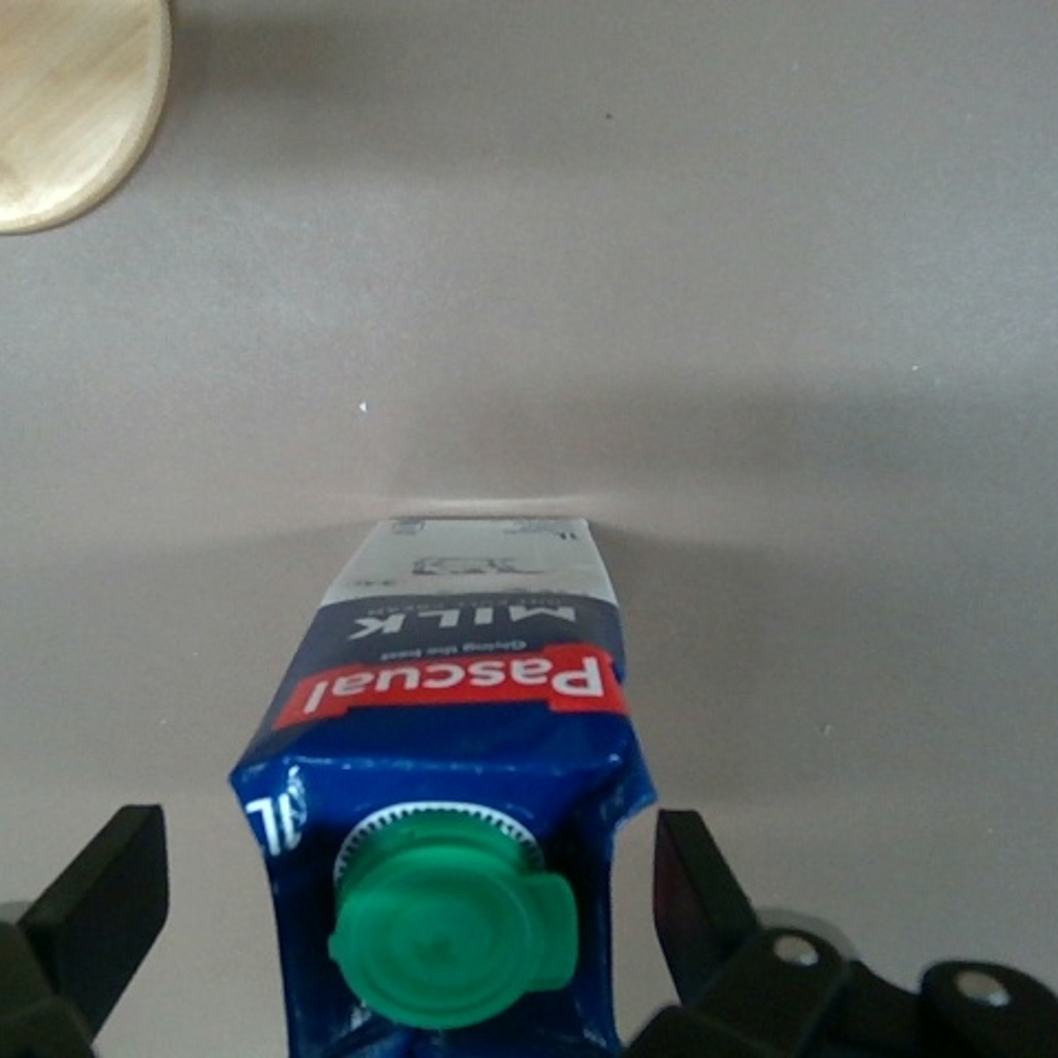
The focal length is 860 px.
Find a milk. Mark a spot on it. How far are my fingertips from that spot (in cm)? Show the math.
Where the fingertips would meet: at (409, 861), depth ≈ 16.4 cm
Milk: at (452, 728), depth ≈ 13.1 cm
Forward = object depth − fingertip depth = 13.1 − 16.4 = -3.3 cm
Right of the fingertips ≈ 0.9 cm
Down from the fingertips ≈ -3.3 cm
Total distance = √(forward² + right² + down²) = √((-3.3)² + 0.9² + (-3.3)²) = 4.8 cm
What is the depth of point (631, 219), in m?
0.284
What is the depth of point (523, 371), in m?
0.296
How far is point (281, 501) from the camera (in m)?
0.310
